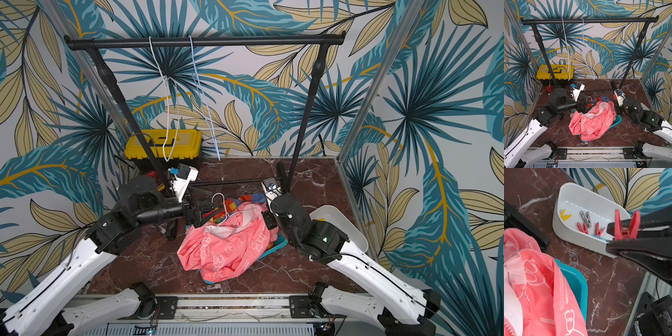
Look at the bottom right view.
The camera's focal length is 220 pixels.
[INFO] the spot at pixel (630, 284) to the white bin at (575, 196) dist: 0.290 meters
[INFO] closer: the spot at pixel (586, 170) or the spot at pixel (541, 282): the spot at pixel (541, 282)
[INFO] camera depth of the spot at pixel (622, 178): 0.726 meters
